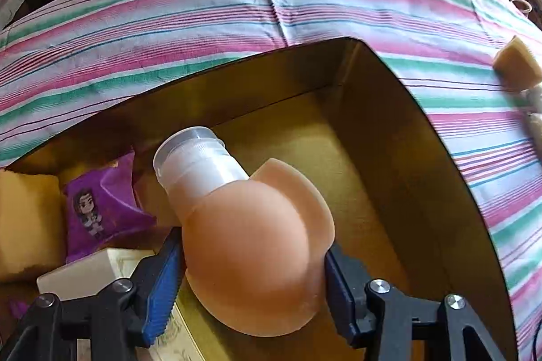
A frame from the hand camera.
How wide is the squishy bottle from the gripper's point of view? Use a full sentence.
The real width of the squishy bottle is roughly 5.9 cm.

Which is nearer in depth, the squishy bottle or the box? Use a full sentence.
Weighing the squishy bottle against the box for camera distance, the nearer is the squishy bottle.

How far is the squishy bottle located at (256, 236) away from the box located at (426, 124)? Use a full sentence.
The estimated distance from the box to the squishy bottle is 11.1 cm.

